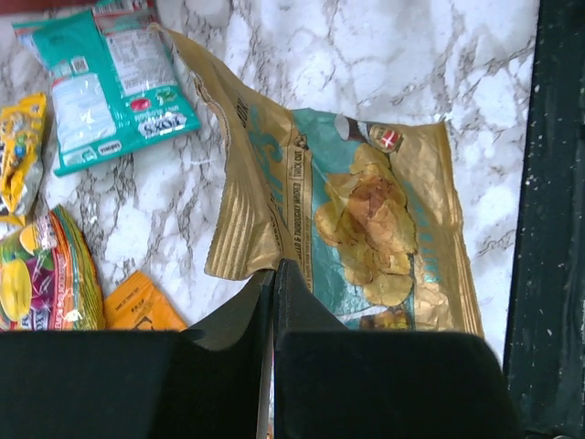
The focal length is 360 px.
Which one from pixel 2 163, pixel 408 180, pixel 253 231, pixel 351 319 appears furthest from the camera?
pixel 2 163

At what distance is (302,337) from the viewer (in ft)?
0.11

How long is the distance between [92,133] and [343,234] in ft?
0.81

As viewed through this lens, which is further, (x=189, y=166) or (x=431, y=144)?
(x=189, y=166)

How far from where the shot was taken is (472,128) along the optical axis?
33.8cm

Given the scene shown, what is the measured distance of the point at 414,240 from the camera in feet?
0.89

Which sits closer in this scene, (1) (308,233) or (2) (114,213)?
(1) (308,233)

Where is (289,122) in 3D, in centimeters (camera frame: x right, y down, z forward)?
(-0.5, -8.4, 29.5)

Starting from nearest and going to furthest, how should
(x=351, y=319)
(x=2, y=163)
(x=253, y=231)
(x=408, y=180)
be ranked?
1. (x=253, y=231)
2. (x=351, y=319)
3. (x=408, y=180)
4. (x=2, y=163)

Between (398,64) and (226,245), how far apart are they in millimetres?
305

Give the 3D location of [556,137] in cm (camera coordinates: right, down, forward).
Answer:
(24.4, -8.1, 33.2)

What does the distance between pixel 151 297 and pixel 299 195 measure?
172mm

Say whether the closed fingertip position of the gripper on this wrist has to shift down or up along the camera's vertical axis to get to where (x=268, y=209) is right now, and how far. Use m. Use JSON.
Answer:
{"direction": "up", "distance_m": 0.024}

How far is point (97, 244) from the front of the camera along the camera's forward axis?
34.6cm

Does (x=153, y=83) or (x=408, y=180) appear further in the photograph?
(x=153, y=83)

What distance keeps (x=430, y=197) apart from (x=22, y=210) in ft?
1.21

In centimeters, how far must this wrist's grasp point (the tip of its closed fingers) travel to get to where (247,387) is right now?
9.4

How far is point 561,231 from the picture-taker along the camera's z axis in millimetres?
322

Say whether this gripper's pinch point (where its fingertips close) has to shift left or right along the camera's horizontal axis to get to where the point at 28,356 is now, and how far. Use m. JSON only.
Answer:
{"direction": "left", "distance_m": 0.017}

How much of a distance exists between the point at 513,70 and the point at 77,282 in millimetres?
452

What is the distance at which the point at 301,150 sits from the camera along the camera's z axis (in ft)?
0.94

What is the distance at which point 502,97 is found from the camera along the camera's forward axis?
1.114ft

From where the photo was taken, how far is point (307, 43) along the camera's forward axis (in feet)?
1.17

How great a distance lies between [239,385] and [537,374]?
0.35 meters

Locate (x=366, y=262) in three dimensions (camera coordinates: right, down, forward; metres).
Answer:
(0.053, 0.029, 0.269)

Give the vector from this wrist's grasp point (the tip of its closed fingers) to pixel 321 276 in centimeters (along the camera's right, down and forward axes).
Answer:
(2.6, 2.0, 11.9)

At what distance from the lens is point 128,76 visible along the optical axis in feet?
1.08
